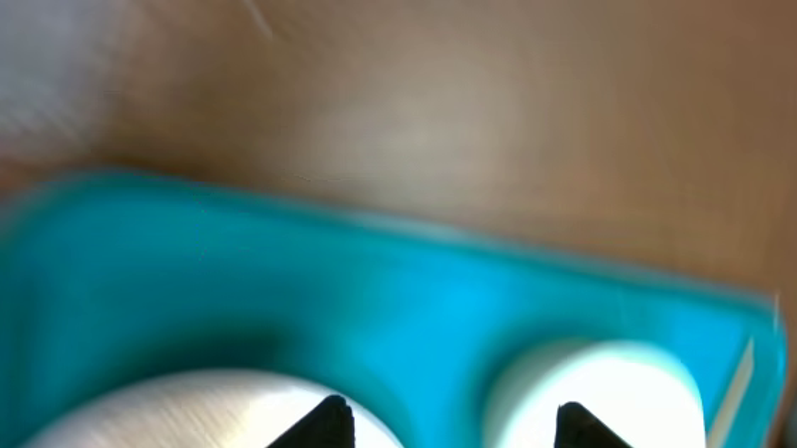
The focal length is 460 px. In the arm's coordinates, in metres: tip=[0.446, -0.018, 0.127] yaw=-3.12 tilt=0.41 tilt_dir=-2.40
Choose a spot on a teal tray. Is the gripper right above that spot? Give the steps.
Teal tray: at (172, 275)
Where the gripper would land: (368, 277)
Gap right in the image ~ -0.081 m
Gap up in the image ~ 0.006 m
Image right, in the arm's axes = (cos(yaw), sin(yaw)) = (cos(-3.12), sin(-3.12)) = (-1.000, -0.022)
Image up, in the arm's axes = (-sin(yaw), cos(yaw)) = (0.022, -1.000)
Move = gap right * image right + gap up * image up = -0.081 * (-1.000, -0.022) + 0.006 * (0.022, -1.000) = (0.081, -0.004) m
New position = tip + move = (0.446, -0.018) + (0.081, -0.004) = (0.527, -0.022) m
Distance to move = sqrt(0.081**2 + (-0.004)**2) = 0.081 m
Lined up (within 0.02 m)? 0.081 >= 0.02, so no
